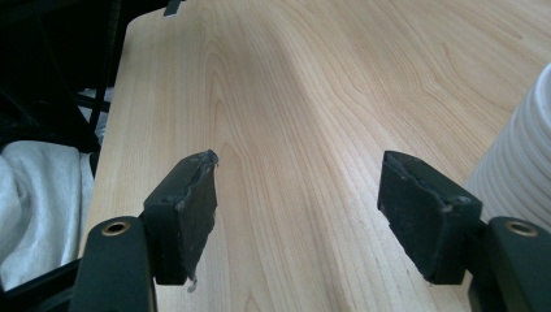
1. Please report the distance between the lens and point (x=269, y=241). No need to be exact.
About 19 cm
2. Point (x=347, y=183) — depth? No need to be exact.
About 20 cm
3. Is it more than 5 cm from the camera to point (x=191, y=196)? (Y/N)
Y
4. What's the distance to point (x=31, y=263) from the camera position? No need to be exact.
About 21 cm
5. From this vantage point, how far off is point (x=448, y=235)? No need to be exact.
About 7 cm
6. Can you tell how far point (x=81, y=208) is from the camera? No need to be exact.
About 27 cm
